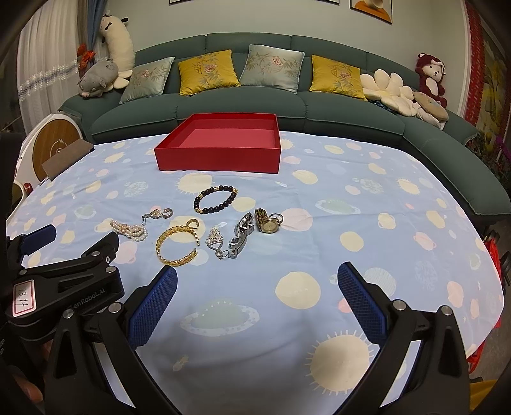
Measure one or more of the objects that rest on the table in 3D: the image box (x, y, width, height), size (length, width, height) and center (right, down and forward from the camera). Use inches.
1. gold wristwatch: [255, 208, 28, 25], [1.4, 1.3, 0.7], [0.8, 0.6, 10.1] in

